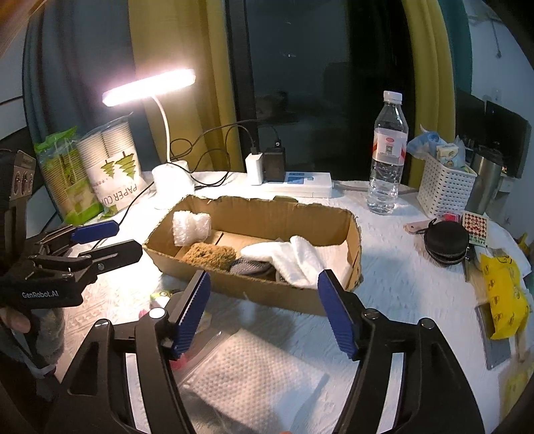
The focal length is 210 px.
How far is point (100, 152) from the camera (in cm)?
34.5
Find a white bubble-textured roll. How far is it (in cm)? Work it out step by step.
Location: (191, 228)
Edges: (190, 245), (192, 212)
Apparent size = √((192 - 190)² + (245 - 212)²) = 33 px
Physical size ≈ 4.8 cm
Distance from the camera = focal length × physical size / apparent size = 210 × 4.8 / 33 = 30.5 cm
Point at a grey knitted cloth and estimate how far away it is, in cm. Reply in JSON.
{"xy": [248, 267], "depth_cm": 25.9}
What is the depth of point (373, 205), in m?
0.352
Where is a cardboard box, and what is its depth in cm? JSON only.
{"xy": [253, 286], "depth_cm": 19.6}
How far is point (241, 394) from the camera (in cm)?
12.1
